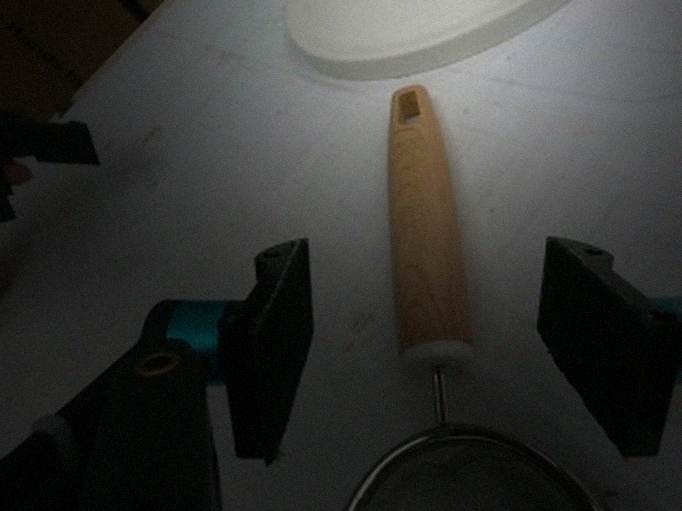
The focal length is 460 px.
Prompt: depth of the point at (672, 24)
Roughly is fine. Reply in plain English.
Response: I'd estimate 0.15 metres.

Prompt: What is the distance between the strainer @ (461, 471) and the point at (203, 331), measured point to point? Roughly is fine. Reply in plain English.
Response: About 0.08 metres.

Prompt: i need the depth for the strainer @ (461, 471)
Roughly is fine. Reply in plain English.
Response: Approximately 0.12 metres.

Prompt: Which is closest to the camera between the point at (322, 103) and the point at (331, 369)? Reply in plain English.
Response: the point at (331, 369)

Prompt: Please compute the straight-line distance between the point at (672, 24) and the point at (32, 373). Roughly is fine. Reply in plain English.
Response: Close to 0.33 metres.

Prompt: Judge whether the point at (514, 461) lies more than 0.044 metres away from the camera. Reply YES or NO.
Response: YES

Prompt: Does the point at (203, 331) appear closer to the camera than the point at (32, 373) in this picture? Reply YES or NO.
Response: YES

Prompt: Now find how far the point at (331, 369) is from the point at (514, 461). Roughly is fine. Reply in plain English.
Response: 0.07 metres or so.

